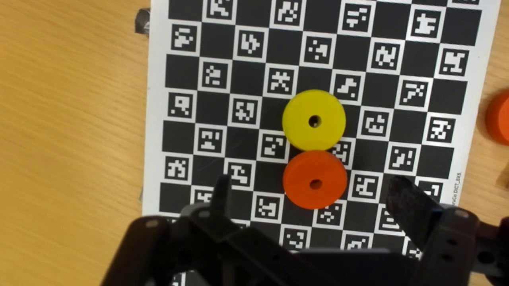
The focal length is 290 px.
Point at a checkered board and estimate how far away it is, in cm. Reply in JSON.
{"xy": [248, 75], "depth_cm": 17.5}
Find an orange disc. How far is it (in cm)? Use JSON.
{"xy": [314, 170], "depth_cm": 16.6}
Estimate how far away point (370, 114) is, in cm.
17.6
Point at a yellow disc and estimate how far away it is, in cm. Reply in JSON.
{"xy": [306, 134], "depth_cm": 16.9}
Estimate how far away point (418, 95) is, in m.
0.174
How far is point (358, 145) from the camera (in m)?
0.179
